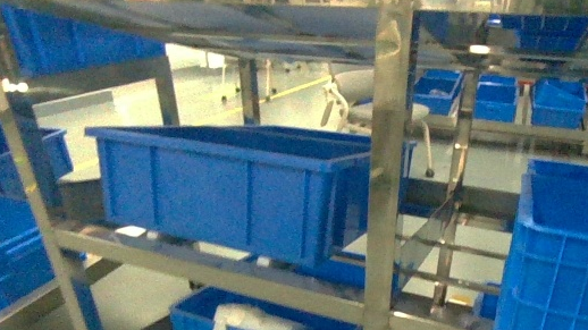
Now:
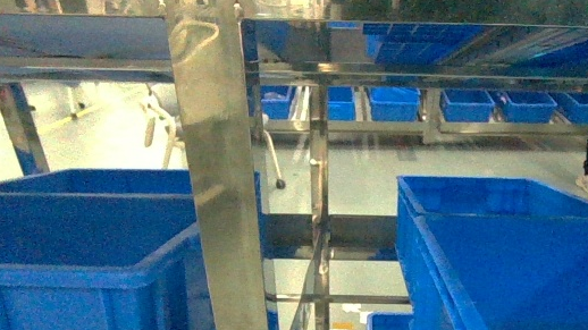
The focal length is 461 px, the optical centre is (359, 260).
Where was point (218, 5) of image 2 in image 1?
[403, 3]
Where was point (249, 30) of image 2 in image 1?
[416, 18]
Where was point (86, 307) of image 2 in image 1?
[294, 181]
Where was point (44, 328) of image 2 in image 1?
[269, 192]
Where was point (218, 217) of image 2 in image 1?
[383, 116]
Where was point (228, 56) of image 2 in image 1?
[404, 27]
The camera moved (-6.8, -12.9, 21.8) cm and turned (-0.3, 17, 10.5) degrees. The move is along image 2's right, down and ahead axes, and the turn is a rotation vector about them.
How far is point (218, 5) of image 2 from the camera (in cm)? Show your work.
In image 1: (403, 3)
Lens distortion: small
Corrected for the turn = (403, 3) rotated by (0.3, -17, -10.5) degrees = (215, 1)
Disparity in y = 1 - 5 = -4 px, too small to triangulate
Depth by eye ~ 22.5 cm
